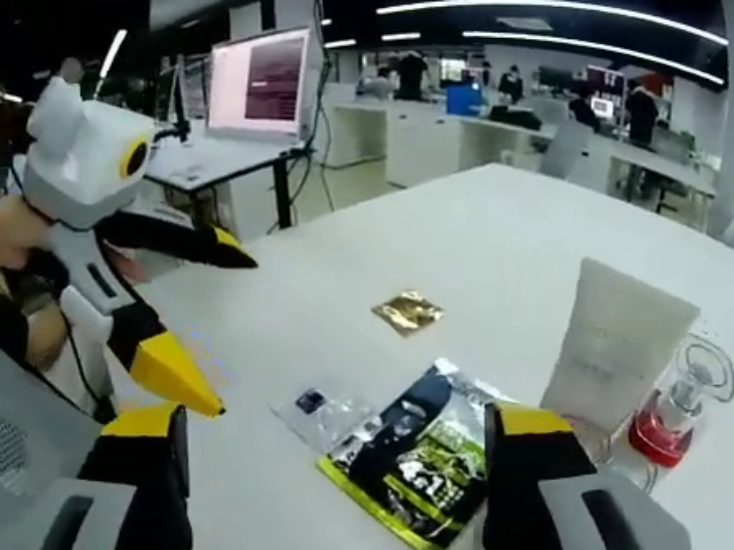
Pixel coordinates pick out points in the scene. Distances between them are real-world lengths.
The point at (487, 370) and the point at (171, 396) are 11 inches apart.
Comparing how far the point at (439, 0) and the point at (99, 288) are from the camera, the farther is the point at (439, 0).
The camera sees the point at (523, 449) at a depth of 3 inches.
Comparing the point at (331, 472) with the point at (171, 396), the nearer to the camera is the point at (171, 396).
Checking the point at (487, 370) against the point at (607, 213), the one with less depth is the point at (487, 370).
The straight-line distance between the point at (523, 449) and the point at (331, 472) is 8 inches.
